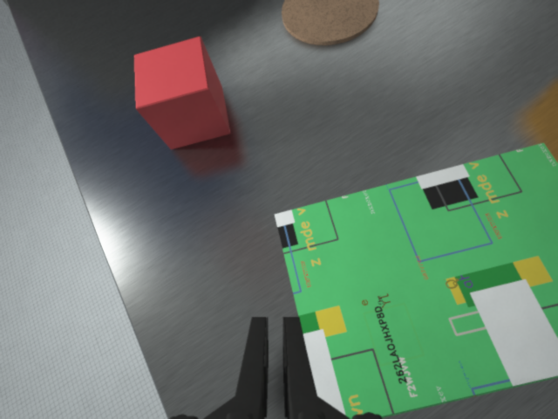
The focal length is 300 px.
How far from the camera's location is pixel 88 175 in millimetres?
261

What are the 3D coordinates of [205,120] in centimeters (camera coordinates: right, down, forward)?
(-5.8, -6.9, 23.5)

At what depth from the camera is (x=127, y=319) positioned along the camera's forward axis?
919mm

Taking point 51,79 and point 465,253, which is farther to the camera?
point 51,79

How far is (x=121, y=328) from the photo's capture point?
91.1 cm

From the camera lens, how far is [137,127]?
10.75 inches

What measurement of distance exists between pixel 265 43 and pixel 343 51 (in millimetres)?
75

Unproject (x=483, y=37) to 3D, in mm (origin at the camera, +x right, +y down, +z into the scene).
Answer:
(175, -146, 255)

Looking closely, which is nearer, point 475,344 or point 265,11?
point 475,344

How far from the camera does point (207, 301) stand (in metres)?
0.207

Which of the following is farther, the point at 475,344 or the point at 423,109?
the point at 423,109

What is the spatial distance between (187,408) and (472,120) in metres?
0.284

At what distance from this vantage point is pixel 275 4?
0.307 meters

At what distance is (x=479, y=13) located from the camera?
266 millimetres

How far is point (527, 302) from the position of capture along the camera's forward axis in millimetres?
168

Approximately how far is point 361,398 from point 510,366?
0.081 m

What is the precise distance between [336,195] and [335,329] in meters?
0.093
